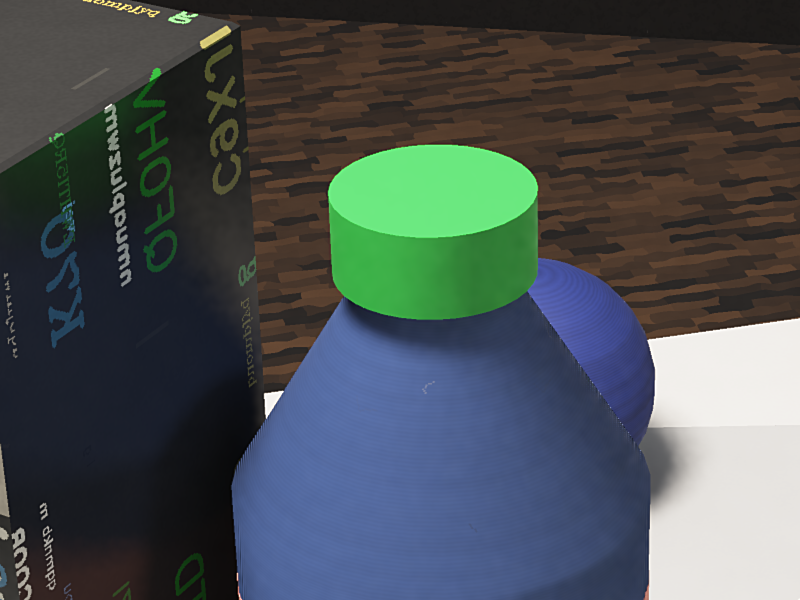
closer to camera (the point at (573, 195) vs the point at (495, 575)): The point at (495, 575)
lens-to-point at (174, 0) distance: 10.4 feet
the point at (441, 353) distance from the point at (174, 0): 9.3 feet
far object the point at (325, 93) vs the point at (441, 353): The point at (325, 93)
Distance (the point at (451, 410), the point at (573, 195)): 7.7 feet
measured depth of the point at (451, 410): 1.2 feet
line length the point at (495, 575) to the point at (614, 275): 7.2 feet
